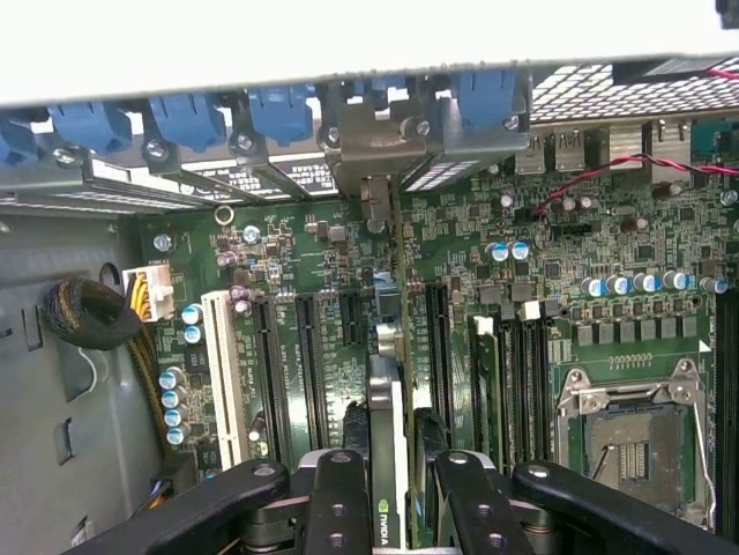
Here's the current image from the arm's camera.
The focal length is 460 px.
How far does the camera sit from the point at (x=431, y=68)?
~6.5 centimeters
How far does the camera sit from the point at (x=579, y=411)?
~22.4 centimeters
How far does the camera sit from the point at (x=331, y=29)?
~6.3 centimeters
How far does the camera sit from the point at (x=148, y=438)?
~21.5 centimeters
